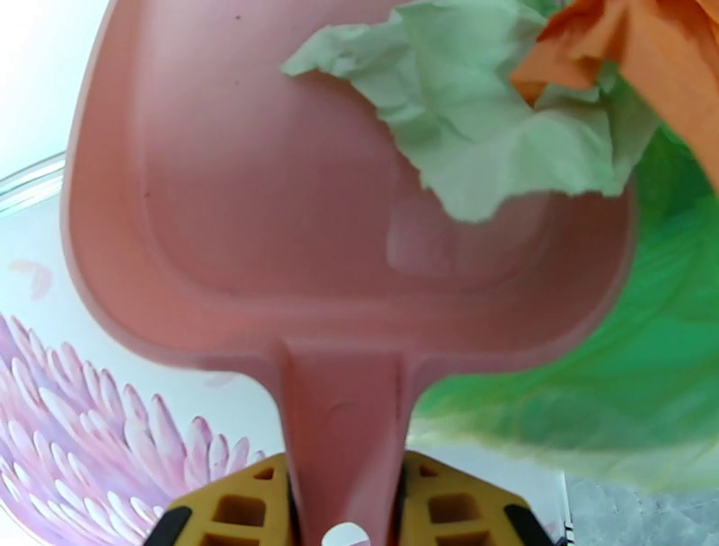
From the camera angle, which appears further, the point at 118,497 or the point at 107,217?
the point at 118,497

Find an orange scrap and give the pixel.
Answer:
[646,53]

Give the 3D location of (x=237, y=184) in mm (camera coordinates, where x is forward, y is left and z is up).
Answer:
(93, 29, 25)

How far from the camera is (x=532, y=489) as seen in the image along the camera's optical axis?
420mm

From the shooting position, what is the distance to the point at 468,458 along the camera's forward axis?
40.9 centimetres

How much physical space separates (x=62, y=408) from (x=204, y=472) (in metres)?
0.166

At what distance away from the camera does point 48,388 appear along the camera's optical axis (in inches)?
10.85

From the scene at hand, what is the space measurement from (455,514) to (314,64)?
0.373 ft

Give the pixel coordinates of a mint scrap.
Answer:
(466, 109)

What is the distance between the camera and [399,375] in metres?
0.064

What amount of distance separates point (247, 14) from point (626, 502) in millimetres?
513

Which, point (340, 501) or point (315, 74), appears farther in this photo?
point (315, 74)

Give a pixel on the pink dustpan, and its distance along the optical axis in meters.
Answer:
[269, 180], 0.092 meters

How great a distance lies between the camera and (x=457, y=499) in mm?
69

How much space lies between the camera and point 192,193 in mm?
93

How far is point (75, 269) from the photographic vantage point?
0.211 ft

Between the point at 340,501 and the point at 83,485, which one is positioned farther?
the point at 83,485

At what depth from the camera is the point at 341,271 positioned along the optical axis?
9.6 centimetres

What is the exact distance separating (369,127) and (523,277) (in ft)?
0.183

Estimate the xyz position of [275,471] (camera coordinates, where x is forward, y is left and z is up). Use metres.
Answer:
(0.078, 0.018, -0.044)
